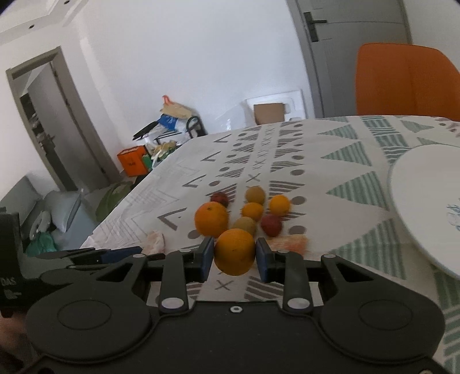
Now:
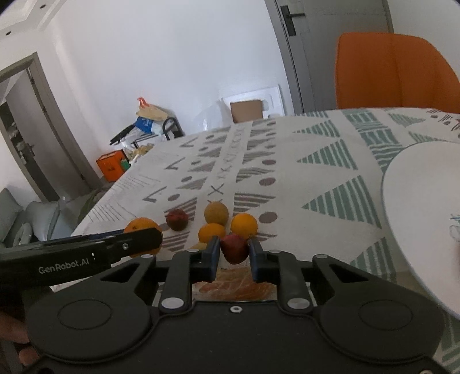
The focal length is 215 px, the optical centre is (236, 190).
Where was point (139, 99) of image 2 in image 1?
[164, 97]
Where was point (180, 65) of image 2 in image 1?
[205, 66]
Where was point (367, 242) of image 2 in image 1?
[377, 220]
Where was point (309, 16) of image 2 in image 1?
[331, 23]
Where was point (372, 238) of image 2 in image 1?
[381, 218]
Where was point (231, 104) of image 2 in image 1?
[255, 105]
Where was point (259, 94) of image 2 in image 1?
[282, 97]
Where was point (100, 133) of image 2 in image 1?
[122, 129]
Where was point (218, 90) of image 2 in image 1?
[242, 92]
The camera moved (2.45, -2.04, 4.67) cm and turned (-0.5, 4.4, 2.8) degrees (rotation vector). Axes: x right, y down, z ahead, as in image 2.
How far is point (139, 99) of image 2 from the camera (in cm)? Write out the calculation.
Same point in image 1: (164, 97)
Lens distortion: too large to triangulate
Depth ≈ 169.5 cm
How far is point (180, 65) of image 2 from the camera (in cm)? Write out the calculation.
Same point in image 1: (205, 66)
Lens distortion: too large to triangulate
Depth ≈ 147.4 cm
